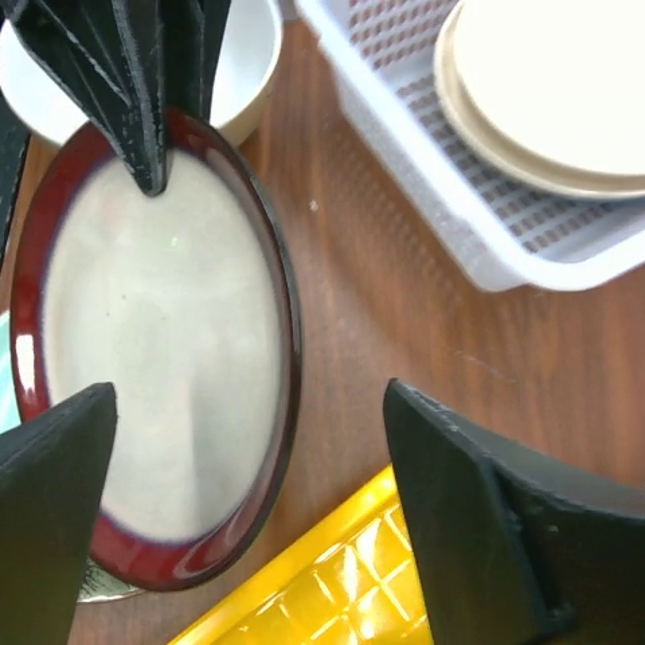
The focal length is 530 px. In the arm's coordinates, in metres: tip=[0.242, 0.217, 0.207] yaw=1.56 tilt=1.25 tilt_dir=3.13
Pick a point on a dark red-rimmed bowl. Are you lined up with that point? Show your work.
Dark red-rimmed bowl: pixel (151, 565)
Where the gripper would land if it went straight down: (251, 424)
Error right in the picture ≈ -0.042 m
Error up in the picture ≈ -0.048 m
Picture right, in the arm's axes = (cos(yaw), sin(yaw)) = (cos(1.56), sin(1.56)) = (0.011, 1.000)
Picture up, in the arm's axes = (-sin(yaw), cos(yaw)) = (-1.000, 0.011)
Move = error right × picture right + error up × picture up = -0.042 × (0.011, 1.000) + (-0.048) × (-1.000, 0.011) = (0.048, -0.043) m
Target = tip + move = (0.242, 0.217) + (0.048, -0.043) = (0.290, 0.174) m
Distance to move = √(0.048² + (-0.043)²) = 0.064 m
Lined up (within 0.02 m)? 0.064 ≥ 0.02, so no
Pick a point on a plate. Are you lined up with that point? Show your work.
Plate: pixel (554, 178)
Where the gripper would land if it went straight down: (251, 424)
Error right in the picture ≈ 0.186 m
Error up in the picture ≈ 0.169 m
Picture right, in the arm's axes = (cos(yaw), sin(yaw)) = (cos(1.56), sin(1.56)) = (0.011, 1.000)
Picture up, in the arm's axes = (-sin(yaw), cos(yaw)) = (-1.000, 0.011)
Move = error right × picture right + error up × picture up = 0.186 × (0.011, 1.000) + 0.169 × (-1.000, 0.011) = (-0.167, 0.188) m
Target = tip + move = (0.242, 0.217) + (-0.167, 0.188) = (0.075, 0.405) m
Distance to move = √((-0.167)² + 0.188²) = 0.251 m
Lined up (within 0.02 m)? 0.251 ≥ 0.02, so no
